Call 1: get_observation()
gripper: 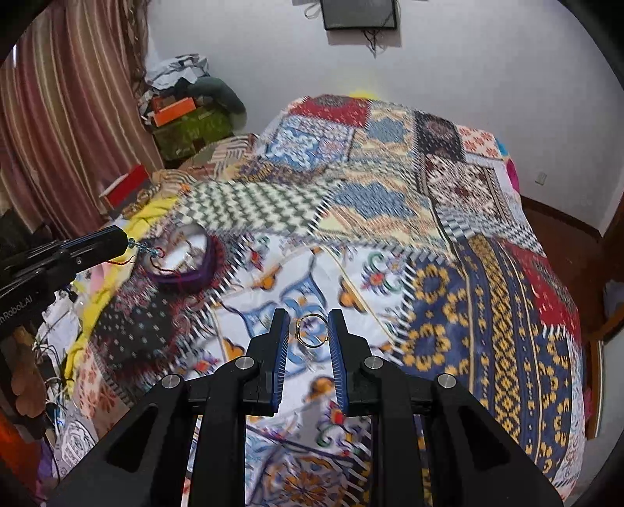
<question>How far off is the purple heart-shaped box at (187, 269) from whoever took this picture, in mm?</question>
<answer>About 256 mm.</answer>
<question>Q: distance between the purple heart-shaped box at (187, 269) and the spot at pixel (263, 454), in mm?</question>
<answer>About 209 mm.</answer>
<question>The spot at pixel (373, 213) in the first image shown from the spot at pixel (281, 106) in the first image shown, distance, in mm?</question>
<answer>About 1509 mm.</answer>
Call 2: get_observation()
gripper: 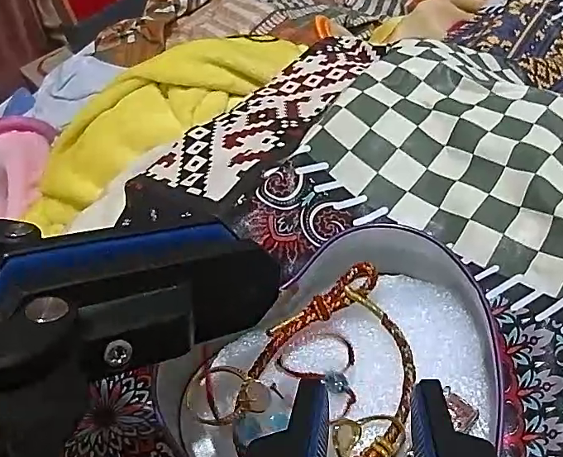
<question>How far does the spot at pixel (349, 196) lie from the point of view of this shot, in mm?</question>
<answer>About 204 mm.</answer>
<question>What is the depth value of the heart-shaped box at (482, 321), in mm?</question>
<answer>About 136 mm.</answer>
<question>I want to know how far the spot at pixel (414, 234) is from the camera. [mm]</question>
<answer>About 158 mm.</answer>
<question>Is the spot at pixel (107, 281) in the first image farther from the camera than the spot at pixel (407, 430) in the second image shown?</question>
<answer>Yes.</answer>
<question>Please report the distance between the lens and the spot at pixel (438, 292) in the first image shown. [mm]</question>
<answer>About 204 mm.</answer>
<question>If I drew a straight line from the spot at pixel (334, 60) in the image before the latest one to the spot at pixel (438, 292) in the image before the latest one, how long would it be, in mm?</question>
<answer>About 1463 mm.</answer>
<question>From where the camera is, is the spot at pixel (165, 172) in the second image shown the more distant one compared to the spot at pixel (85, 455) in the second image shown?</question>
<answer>Yes.</answer>
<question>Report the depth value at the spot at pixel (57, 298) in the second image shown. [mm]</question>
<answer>About 75 mm.</answer>
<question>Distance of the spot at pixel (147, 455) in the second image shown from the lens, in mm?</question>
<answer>About 154 mm.</answer>
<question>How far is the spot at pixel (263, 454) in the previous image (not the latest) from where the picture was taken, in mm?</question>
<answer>About 141 mm.</answer>
